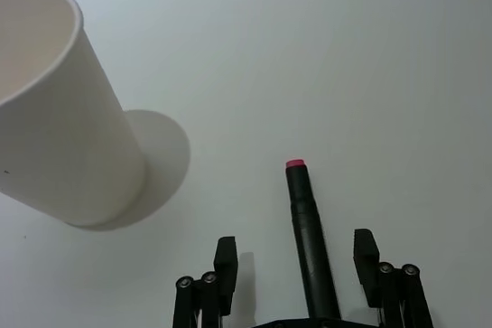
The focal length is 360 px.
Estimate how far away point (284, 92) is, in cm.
27.6
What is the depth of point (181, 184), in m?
0.239
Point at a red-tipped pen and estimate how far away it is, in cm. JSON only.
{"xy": [305, 226], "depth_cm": 20.2}
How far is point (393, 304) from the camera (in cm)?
13.6
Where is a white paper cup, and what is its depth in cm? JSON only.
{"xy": [55, 106], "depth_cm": 14.0}
